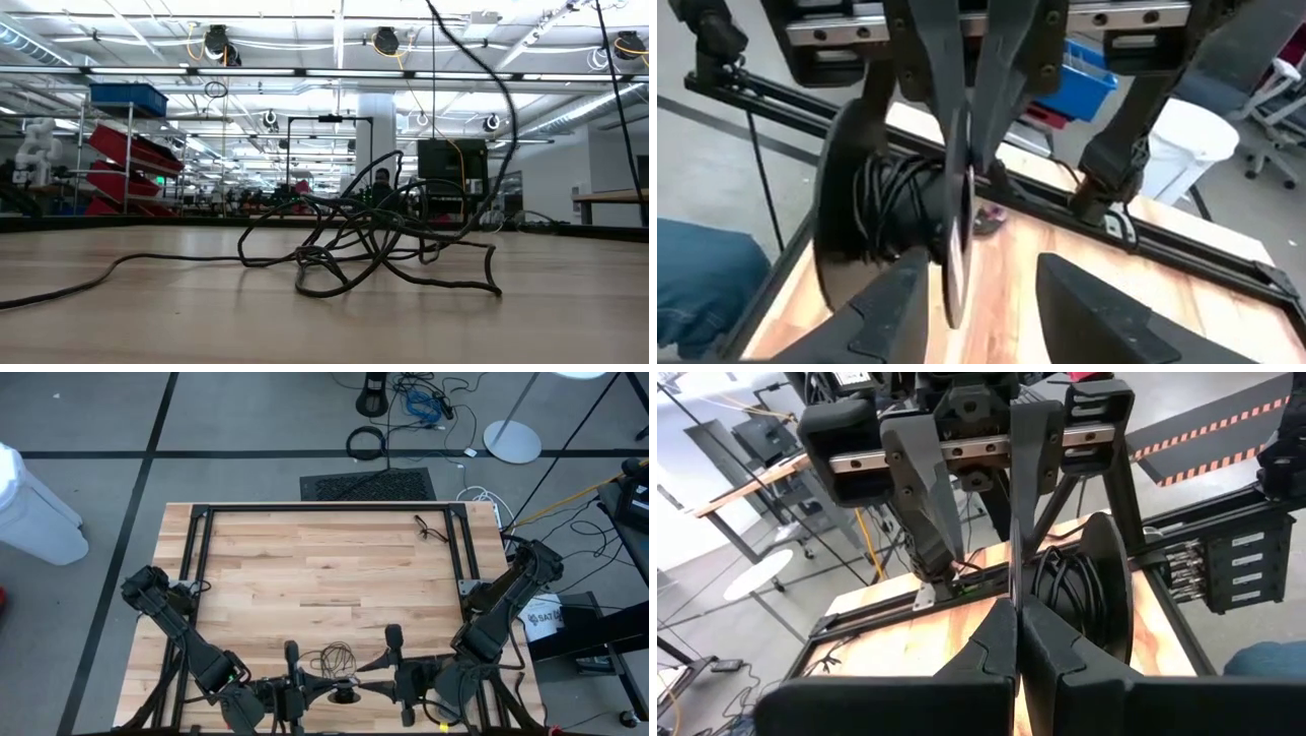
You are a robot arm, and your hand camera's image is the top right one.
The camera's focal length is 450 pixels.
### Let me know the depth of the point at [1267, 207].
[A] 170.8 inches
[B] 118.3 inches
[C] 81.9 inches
B

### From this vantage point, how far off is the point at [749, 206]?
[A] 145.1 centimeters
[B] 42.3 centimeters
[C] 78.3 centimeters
A

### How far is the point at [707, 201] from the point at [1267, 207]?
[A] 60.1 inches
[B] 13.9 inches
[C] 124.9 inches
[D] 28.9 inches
C

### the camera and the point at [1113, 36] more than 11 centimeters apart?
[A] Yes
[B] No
A

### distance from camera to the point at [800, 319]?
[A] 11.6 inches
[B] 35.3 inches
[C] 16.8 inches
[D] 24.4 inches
C

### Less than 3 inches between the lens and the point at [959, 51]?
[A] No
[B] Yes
A

